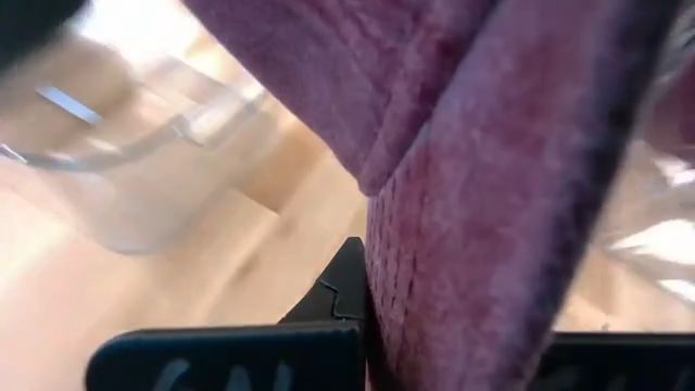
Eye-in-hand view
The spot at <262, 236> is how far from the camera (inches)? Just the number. 9
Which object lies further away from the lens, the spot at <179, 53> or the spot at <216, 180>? spot at <179, 53>
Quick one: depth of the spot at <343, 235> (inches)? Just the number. 10
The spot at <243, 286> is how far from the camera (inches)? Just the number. 8
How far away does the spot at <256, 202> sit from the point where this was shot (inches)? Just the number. 9
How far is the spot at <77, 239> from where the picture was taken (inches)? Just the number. 8
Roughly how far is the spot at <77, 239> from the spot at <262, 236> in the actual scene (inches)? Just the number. 4
